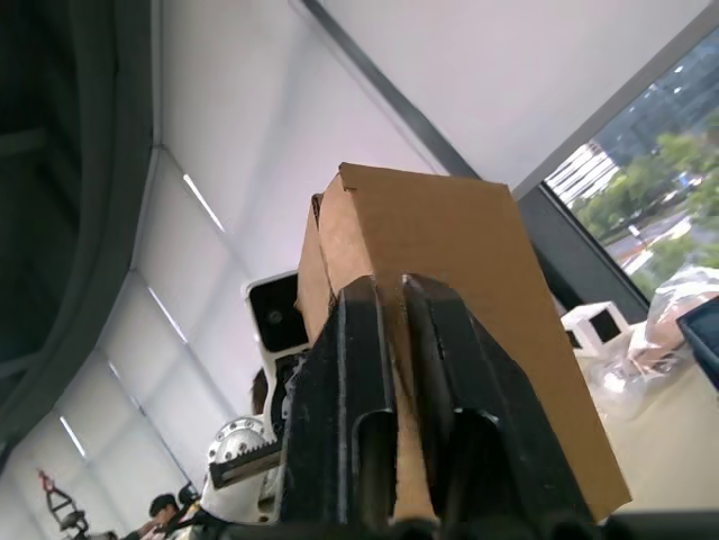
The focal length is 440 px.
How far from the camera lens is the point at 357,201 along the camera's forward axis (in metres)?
0.109

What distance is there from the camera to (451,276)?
0.115 meters

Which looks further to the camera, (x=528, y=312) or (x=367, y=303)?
(x=528, y=312)

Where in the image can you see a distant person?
[167, 505]

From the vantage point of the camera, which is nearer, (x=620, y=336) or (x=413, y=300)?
(x=413, y=300)

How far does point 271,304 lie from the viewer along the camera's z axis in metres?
0.242

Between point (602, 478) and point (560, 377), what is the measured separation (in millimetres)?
27

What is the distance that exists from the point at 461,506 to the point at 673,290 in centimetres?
67.7

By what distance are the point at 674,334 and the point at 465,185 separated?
545 mm

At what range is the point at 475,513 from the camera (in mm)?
65

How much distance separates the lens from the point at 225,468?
221mm

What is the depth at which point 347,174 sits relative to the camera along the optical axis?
11.2cm

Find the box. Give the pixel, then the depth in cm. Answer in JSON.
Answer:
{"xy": [448, 235], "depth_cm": 12.1}

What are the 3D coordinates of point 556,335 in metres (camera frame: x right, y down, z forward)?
(0.061, 0.022, 0.131)

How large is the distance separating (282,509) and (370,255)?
2.34 inches

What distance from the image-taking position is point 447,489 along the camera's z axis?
0.067 metres

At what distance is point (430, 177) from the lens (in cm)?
12.9

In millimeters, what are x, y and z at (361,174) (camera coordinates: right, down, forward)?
(1, -23, 114)

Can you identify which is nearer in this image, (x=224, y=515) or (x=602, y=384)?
(x=224, y=515)
